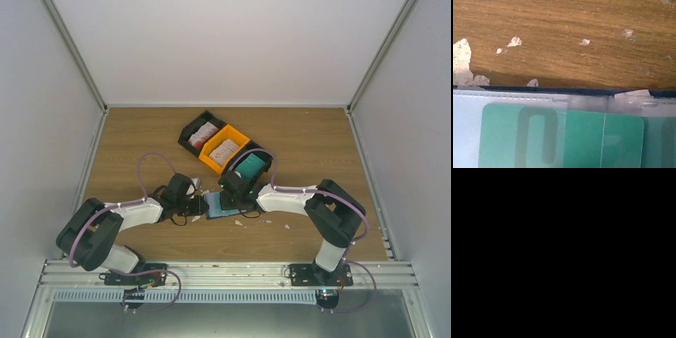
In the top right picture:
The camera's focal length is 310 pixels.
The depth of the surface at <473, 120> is 4 inches.
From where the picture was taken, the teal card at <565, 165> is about 4 inches away.
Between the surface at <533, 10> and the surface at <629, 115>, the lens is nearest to the surface at <629, 115>.
